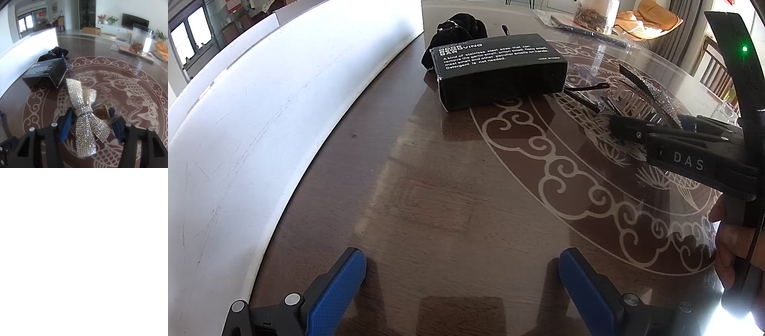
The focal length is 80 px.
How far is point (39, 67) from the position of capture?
0.515ft

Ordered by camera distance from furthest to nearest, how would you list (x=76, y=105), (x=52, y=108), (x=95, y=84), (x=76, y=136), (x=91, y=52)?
(x=91, y=52)
(x=95, y=84)
(x=52, y=108)
(x=76, y=105)
(x=76, y=136)

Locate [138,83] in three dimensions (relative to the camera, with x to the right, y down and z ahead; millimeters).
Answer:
(132, -4, 161)

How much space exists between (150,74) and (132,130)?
0.212m

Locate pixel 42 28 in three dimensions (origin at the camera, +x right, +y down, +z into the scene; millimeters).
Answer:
(-2507, -3298, 3398)

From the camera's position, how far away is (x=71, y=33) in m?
2.740

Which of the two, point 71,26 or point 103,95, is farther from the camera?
point 71,26

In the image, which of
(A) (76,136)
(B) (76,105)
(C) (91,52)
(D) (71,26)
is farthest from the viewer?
(D) (71,26)

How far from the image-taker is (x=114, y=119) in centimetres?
8.5

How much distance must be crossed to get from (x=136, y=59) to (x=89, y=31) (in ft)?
9.078

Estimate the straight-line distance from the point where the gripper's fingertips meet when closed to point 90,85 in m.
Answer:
0.057

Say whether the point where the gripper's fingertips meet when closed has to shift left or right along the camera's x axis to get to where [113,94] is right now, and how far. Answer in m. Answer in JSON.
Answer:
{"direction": "right", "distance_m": 0.046}

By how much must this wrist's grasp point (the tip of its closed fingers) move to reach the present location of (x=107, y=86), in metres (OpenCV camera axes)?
(0.037, -0.039, 0.034)

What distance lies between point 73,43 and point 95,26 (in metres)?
2.938

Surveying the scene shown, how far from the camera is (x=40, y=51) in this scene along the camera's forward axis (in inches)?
9.53

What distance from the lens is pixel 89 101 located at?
0.354ft

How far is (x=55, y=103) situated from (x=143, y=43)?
33.9 cm

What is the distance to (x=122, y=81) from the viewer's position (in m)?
0.166

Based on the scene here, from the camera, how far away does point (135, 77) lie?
17.4cm

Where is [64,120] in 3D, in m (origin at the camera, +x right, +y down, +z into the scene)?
(-0.023, 0.041, 0.082)

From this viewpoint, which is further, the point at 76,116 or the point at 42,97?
the point at 42,97

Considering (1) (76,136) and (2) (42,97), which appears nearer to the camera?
(1) (76,136)

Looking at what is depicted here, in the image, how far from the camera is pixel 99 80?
0.562 ft

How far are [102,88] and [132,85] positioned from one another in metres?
0.073

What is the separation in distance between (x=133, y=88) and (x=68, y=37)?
1.583 ft

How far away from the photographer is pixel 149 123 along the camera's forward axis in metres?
0.094

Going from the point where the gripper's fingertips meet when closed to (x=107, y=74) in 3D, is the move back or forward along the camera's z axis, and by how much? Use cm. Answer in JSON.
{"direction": "forward", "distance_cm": 5.9}
